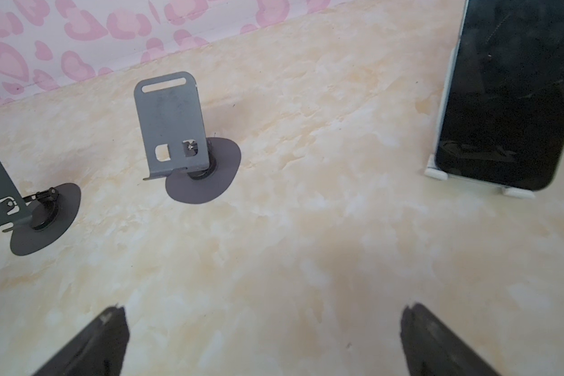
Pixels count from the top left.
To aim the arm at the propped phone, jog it 0.172m right and 0.045m up.
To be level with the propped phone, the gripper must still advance 0.133m.
